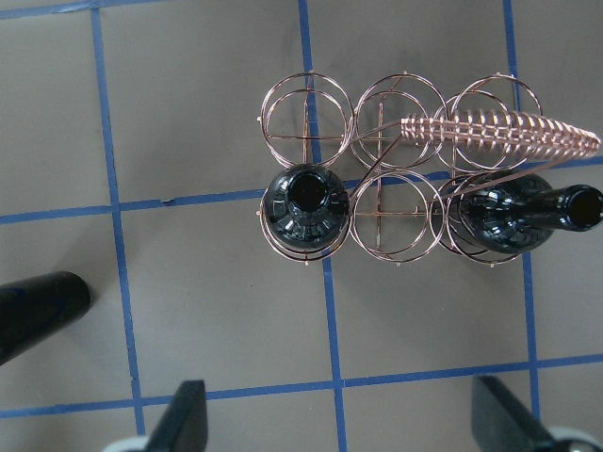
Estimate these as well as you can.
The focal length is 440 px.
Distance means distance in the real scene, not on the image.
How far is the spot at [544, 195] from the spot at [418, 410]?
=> About 0.341 m.
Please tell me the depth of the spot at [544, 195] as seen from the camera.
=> About 0.295 m.
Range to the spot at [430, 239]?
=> About 0.515 m.
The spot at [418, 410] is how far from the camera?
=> About 0.529 m.
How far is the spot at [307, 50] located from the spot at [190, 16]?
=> About 0.141 m.
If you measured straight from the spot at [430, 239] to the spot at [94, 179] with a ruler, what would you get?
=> About 0.403 m.
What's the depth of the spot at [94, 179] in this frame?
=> About 0.515 m.
